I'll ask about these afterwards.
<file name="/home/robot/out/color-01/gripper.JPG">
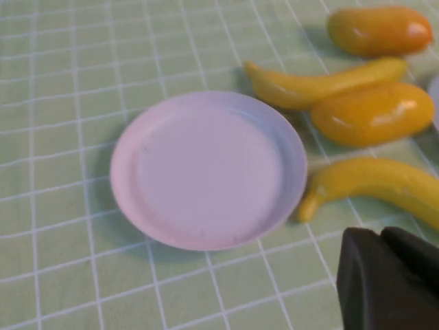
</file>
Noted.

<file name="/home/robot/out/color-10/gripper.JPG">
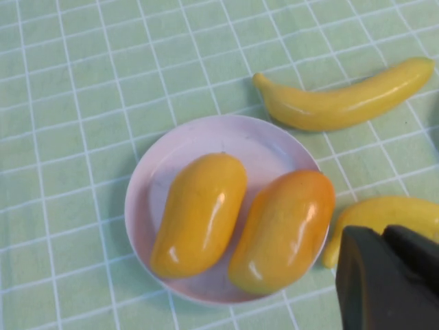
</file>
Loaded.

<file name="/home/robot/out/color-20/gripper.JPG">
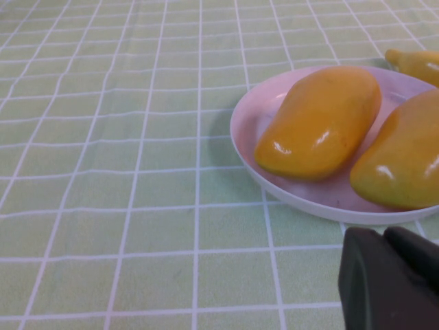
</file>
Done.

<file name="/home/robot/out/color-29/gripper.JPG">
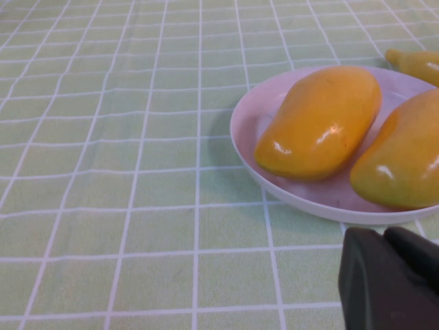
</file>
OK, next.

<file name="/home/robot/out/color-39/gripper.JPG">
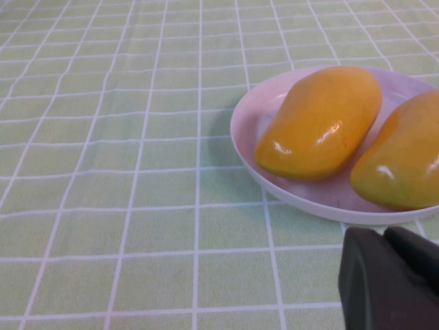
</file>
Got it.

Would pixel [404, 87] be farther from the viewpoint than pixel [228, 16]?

no

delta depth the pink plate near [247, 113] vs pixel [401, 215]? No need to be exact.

roughly 106 millimetres

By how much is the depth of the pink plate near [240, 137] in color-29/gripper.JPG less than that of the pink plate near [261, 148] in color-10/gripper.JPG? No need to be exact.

89 millimetres

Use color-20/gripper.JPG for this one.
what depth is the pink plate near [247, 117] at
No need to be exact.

roughly 358 millimetres

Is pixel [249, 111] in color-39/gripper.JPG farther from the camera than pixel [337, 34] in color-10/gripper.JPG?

no

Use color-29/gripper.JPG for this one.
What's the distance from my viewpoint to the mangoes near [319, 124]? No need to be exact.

roughly 277 millimetres

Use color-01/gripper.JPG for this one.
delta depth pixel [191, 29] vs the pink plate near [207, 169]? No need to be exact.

roughly 132 millimetres

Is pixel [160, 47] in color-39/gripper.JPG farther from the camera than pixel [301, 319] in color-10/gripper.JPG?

yes

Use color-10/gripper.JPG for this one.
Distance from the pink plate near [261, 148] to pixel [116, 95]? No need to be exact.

roughly 174 millimetres

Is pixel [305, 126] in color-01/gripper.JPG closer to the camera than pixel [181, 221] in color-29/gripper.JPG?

no

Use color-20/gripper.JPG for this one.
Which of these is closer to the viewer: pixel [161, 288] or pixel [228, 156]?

pixel [161, 288]

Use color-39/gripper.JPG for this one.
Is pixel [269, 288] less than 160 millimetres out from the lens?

no

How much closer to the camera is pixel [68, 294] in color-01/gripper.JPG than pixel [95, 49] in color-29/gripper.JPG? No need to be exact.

142 millimetres

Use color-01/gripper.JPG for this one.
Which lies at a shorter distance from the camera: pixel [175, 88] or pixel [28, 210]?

pixel [28, 210]

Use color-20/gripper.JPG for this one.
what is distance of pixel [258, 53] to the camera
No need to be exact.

roughly 467 millimetres

